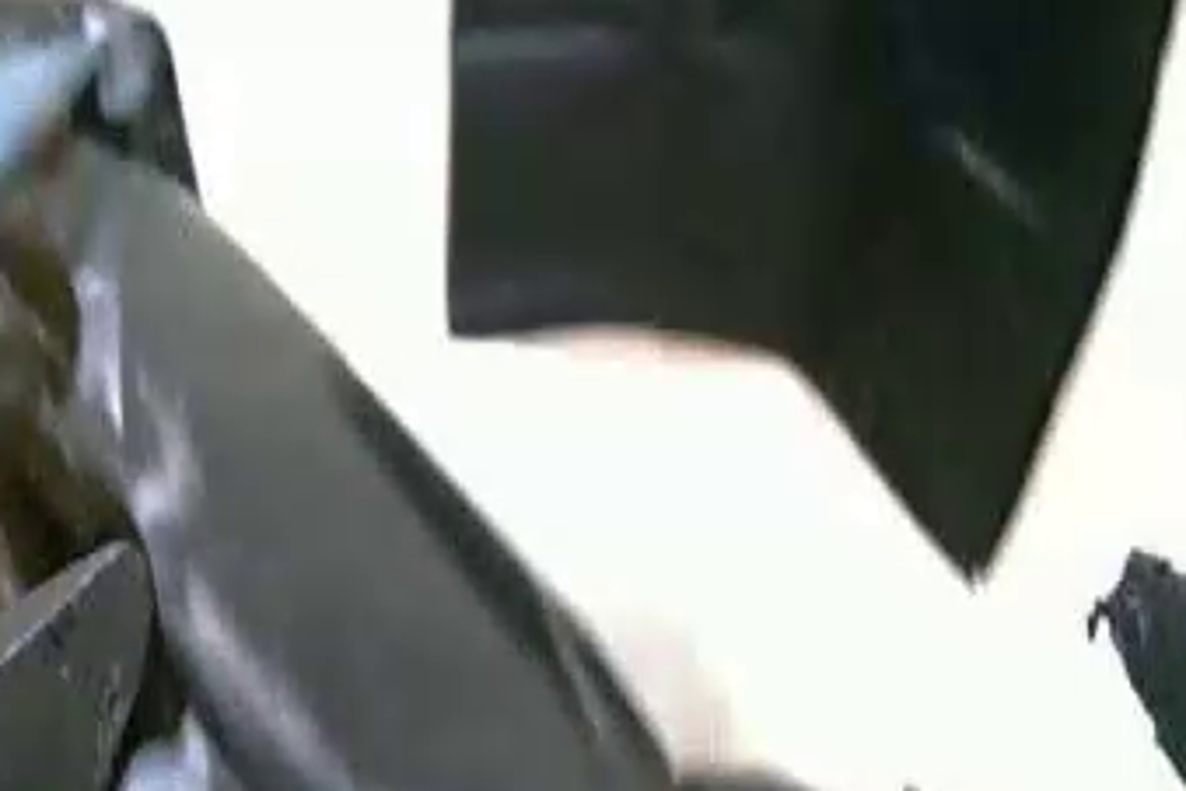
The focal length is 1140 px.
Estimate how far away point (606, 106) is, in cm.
49.5
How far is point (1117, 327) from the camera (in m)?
0.473
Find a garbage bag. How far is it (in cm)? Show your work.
Pixel: (813, 1)
Edges: (453, 117), (1142, 140)
Apparent span = √((1142 - 453)² + (140 - 117)²) = 689 px
True span ≈ 26.7 cm
Depth = focal length × true span / apparent span = 1140 × 26.7 / 689 = 44.2 cm
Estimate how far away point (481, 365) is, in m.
0.637
